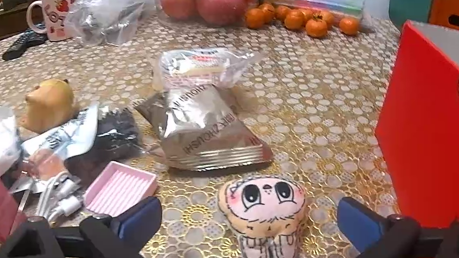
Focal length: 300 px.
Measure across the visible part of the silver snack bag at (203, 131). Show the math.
Physical size: about 6.7 cm
Opposite edges: (197, 85), (208, 169)
Apparent size = sqrt((208 - 197)^2 + (169 - 85)^2) = 85 px
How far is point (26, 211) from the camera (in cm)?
17.6
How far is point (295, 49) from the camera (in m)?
0.42
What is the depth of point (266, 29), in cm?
48.5
